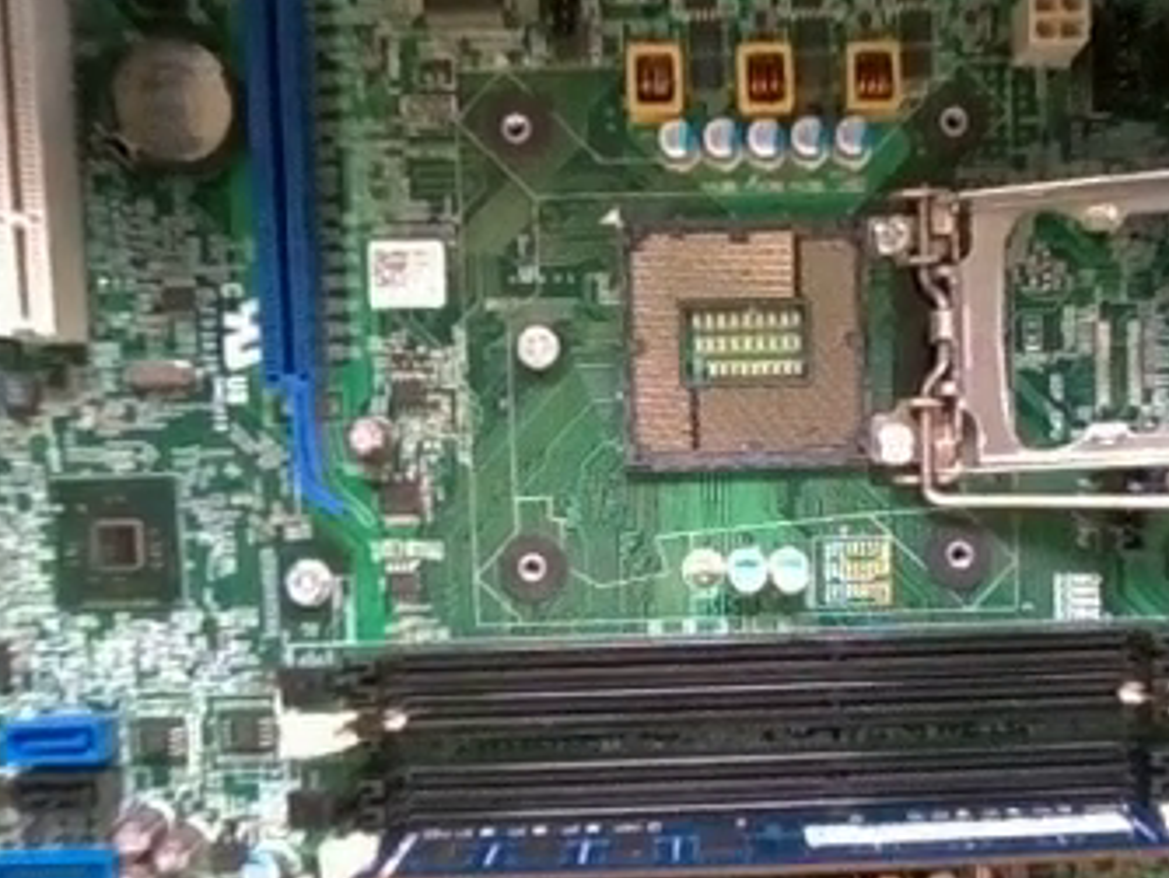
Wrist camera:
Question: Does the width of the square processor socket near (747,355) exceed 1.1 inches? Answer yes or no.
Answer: Yes.

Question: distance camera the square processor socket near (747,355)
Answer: It's 9.4 inches away.

